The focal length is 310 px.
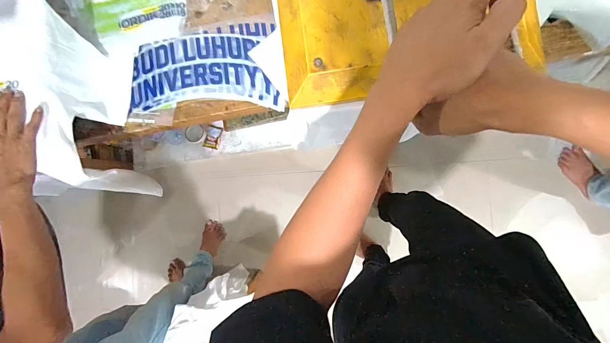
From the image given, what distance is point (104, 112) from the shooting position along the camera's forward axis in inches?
25.61

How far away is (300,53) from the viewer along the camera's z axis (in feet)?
1.520

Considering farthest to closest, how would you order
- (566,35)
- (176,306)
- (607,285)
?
(607,285) → (176,306) → (566,35)

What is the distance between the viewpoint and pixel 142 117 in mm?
680

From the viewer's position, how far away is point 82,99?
2.031ft

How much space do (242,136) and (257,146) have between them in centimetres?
7.9

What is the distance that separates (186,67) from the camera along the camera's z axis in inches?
26.35

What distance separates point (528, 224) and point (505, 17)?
4.652 ft

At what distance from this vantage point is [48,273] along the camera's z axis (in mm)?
472

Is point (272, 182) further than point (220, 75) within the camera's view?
Yes

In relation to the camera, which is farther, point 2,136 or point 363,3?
point 2,136

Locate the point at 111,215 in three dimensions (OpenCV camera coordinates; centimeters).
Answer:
(-91.3, 20.7, 144.9)

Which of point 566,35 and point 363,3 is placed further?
point 566,35

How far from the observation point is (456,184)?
1355 millimetres

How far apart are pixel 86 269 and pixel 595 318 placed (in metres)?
2.368

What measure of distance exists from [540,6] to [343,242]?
68.3 cm

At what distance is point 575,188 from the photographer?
1.249m

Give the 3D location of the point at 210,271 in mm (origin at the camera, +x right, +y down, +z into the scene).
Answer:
(-405, 425, 1313)

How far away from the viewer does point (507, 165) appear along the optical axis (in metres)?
1.322

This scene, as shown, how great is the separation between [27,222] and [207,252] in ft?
3.148

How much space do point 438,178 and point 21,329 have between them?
136.3 cm

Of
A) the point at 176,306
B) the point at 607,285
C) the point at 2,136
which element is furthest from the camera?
the point at 607,285

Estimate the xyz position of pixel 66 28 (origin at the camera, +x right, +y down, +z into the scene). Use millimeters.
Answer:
(-467, -280, 602)
